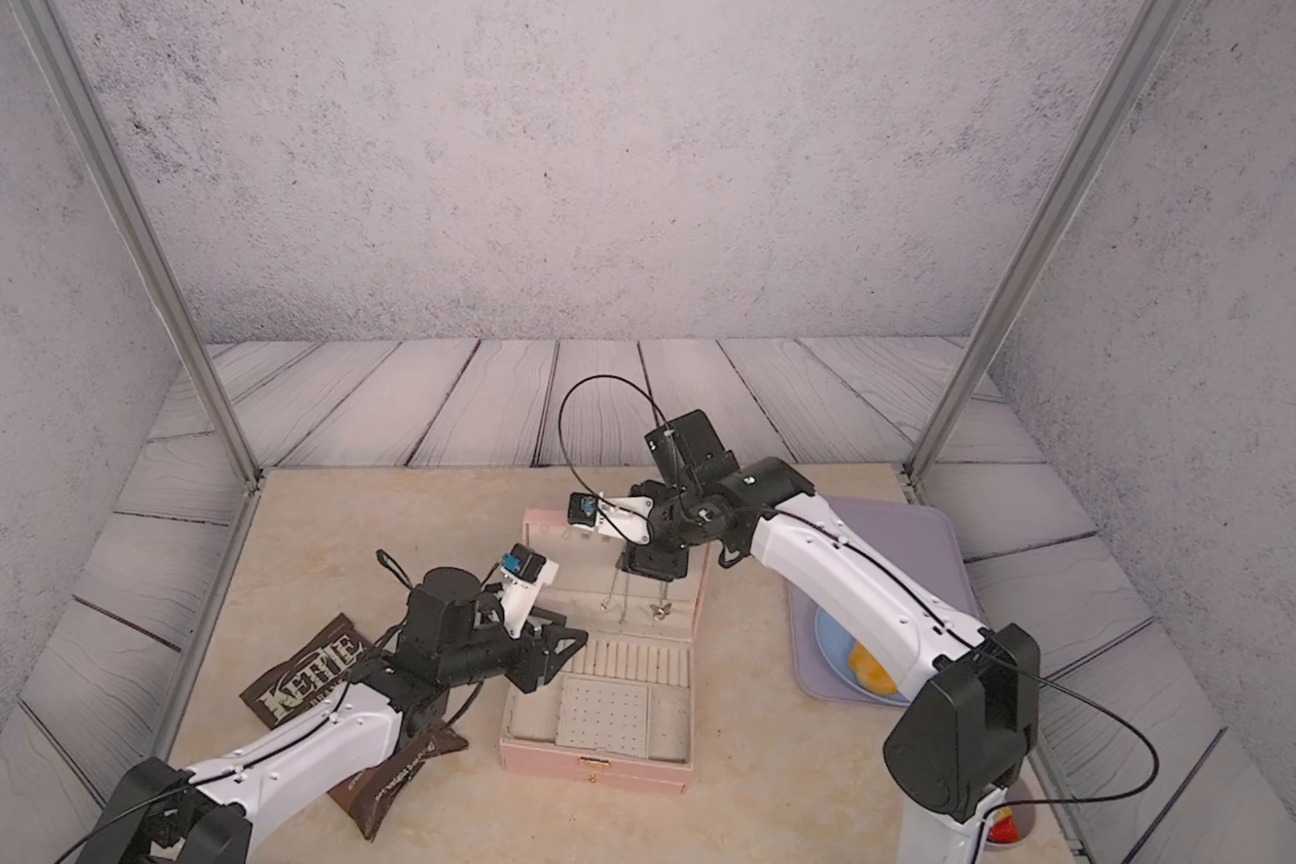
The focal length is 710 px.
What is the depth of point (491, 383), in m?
1.137
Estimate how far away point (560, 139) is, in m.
0.866
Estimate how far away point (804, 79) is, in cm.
81.4
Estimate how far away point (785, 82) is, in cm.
82.0
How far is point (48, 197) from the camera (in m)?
0.783
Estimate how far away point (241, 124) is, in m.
0.847
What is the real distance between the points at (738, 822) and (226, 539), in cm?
91.2
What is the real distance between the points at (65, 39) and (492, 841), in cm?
102.0
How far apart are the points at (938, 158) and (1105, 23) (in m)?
0.189
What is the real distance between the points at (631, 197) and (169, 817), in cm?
84.5
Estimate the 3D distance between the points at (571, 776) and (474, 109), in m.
0.814
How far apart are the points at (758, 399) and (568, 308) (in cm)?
36.0
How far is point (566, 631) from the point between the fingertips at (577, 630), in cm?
5.7
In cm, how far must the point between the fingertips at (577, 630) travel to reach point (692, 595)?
17.2
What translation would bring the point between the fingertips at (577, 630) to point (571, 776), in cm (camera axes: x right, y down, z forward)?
-0.6, 18.9, 5.6
